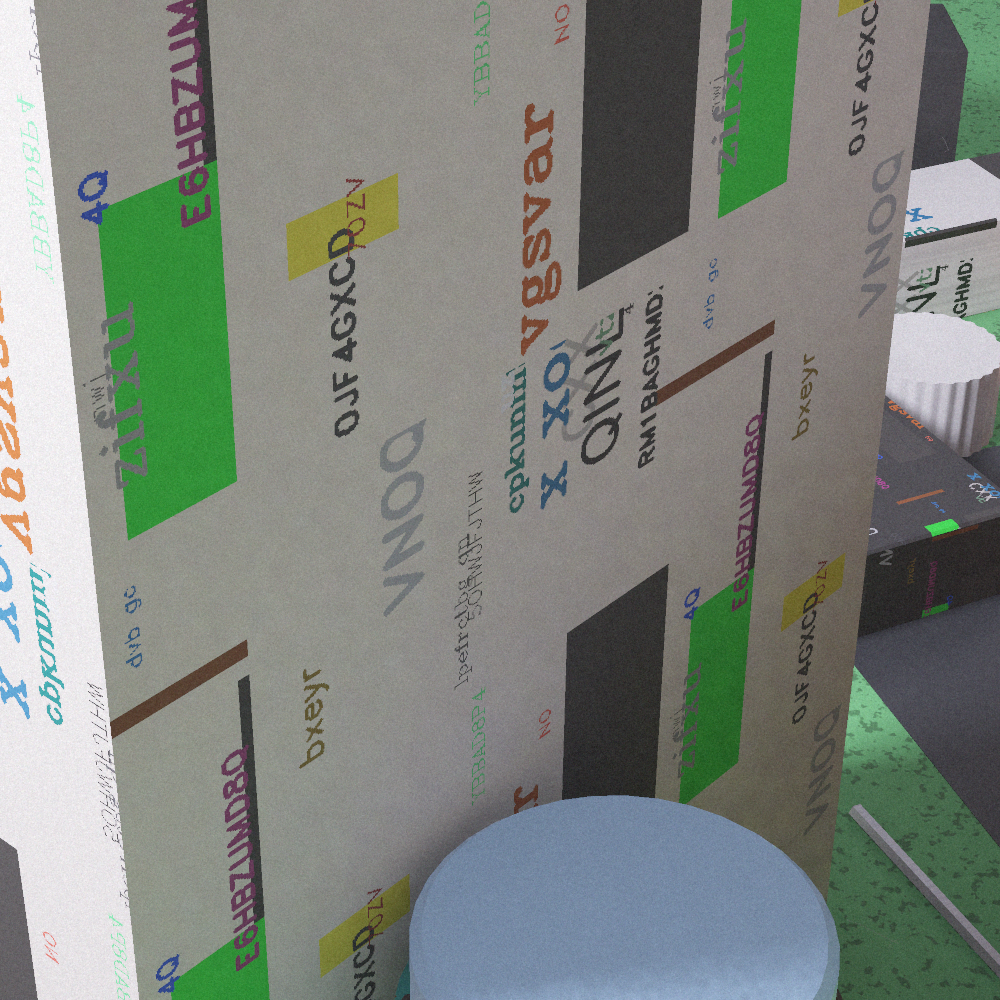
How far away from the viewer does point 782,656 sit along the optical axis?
473 mm

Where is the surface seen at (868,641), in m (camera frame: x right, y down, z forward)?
(0.099, 0.038, 0.627)

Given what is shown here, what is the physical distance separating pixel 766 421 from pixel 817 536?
4.2 centimetres

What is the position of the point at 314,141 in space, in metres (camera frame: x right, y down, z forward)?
(-0.025, -0.048, 0.309)

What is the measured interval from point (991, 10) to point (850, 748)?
1.707 ft

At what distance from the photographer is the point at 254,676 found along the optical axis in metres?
0.34

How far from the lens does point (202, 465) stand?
1.037 ft

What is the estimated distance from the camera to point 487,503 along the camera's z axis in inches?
14.63

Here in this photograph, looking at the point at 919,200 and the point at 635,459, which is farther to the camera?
the point at 919,200

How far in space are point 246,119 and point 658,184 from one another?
97 mm

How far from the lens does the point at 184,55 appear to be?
0.935ft

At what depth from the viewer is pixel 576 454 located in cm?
38.6

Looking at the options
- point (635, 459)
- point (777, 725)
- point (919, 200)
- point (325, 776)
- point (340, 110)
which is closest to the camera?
point (340, 110)

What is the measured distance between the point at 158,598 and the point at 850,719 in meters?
0.31

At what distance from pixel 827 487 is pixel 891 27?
0.310 feet

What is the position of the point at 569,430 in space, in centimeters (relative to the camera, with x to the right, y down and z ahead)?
(1.1, -1.1, 38.2)

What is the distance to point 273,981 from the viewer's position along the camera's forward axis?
14.81 inches

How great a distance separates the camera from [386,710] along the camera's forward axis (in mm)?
372

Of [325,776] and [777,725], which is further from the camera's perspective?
[777,725]

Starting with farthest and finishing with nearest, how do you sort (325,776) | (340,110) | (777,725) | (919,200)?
(919,200), (777,725), (325,776), (340,110)

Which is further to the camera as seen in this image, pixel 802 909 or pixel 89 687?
pixel 802 909

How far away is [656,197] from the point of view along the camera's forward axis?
1.232ft

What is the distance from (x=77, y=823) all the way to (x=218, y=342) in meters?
0.08
